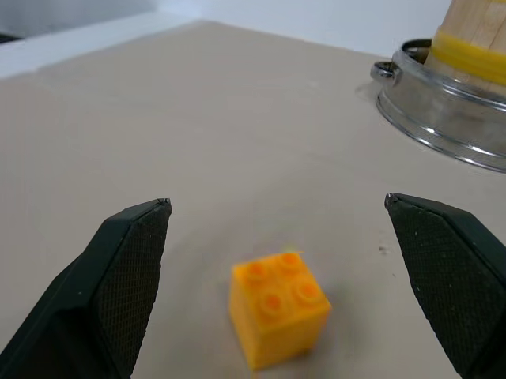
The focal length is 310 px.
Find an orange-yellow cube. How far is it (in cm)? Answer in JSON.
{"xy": [280, 307], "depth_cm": 12.2}
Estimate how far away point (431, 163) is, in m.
0.29
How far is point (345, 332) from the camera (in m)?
0.14
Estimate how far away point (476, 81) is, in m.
0.32
